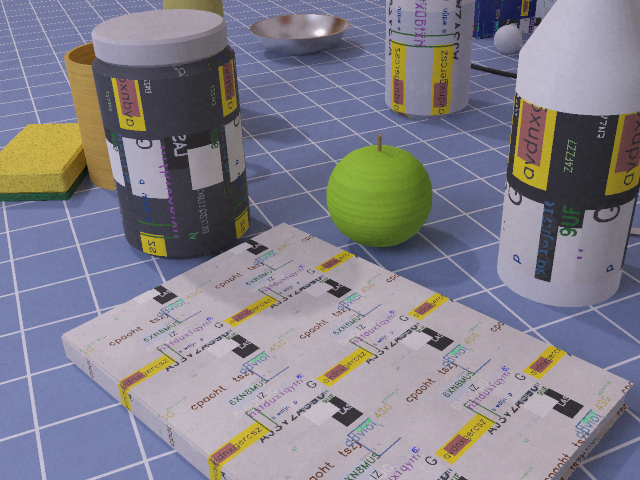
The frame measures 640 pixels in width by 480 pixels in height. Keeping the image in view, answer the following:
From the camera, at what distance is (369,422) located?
1.019 ft

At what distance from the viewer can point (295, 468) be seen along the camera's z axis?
290 millimetres

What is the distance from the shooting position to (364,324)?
1.215ft

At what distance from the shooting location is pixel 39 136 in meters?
0.586

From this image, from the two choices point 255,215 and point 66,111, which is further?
point 66,111

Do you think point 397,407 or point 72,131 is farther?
point 72,131

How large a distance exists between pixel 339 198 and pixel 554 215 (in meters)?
0.127

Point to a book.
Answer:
[341,374]

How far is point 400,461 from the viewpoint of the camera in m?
0.291

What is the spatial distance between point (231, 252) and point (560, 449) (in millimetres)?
222

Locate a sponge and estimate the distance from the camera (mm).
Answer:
(43,163), 538 mm

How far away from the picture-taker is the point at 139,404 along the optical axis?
329 mm

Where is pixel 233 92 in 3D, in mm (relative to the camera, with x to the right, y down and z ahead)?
(-51, -88, 430)

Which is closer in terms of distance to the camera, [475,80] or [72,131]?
[72,131]

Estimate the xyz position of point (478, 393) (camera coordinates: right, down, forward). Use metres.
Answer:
(0.071, 0.069, 0.324)

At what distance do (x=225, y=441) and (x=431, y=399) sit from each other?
0.302 feet

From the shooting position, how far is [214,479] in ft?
0.987

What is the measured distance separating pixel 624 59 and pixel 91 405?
299 mm

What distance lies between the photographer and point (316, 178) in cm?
55.5
